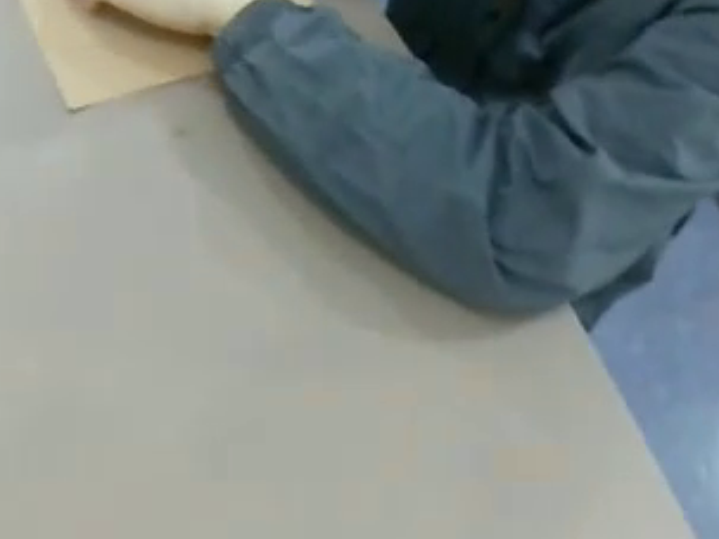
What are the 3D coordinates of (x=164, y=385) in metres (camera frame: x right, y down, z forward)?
(-0.109, 0.065, 0.473)

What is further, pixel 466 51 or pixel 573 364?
pixel 466 51

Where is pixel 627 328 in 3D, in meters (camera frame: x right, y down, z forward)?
(0.539, 0.108, 1.677)

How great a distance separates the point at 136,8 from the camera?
1.872ft

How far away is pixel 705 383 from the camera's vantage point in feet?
5.43

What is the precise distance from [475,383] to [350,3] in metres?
0.32

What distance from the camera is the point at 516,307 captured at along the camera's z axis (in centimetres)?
51.7

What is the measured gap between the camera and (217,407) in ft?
1.55

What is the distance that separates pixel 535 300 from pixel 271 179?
0.18m

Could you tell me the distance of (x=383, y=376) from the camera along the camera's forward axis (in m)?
0.51

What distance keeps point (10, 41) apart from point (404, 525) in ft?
1.41

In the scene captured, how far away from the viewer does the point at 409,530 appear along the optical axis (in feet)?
1.51

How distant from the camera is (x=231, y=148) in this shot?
22.24 inches

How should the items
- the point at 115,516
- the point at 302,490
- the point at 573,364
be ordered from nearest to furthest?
the point at 115,516 < the point at 302,490 < the point at 573,364

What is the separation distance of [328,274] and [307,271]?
1.3cm

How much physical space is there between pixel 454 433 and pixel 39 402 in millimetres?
239

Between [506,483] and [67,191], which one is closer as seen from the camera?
[506,483]

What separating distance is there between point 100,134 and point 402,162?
8.04 inches

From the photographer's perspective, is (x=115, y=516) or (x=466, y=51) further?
(x=466, y=51)

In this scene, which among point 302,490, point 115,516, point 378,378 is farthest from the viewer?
point 378,378

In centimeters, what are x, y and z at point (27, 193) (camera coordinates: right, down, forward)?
(-20.8, -5.2, 51.8)

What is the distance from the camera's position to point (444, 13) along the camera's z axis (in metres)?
0.72

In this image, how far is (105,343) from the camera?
479 millimetres
